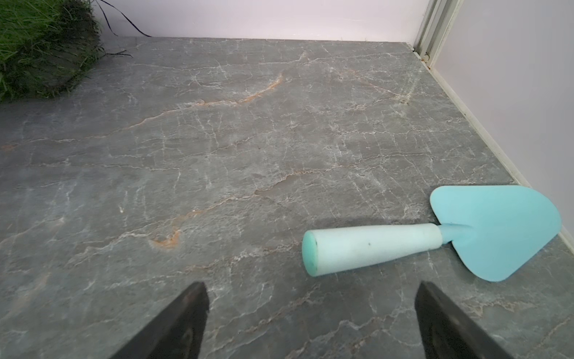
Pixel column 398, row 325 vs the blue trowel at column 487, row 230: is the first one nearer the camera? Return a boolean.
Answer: true
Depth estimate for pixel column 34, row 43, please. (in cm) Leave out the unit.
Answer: 25.6
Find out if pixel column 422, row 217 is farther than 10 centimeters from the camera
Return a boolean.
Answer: true
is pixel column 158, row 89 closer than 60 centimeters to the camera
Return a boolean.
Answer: true
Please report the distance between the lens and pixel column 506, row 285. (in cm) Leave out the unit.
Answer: 16.0
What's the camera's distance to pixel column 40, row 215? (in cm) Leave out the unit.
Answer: 20.0
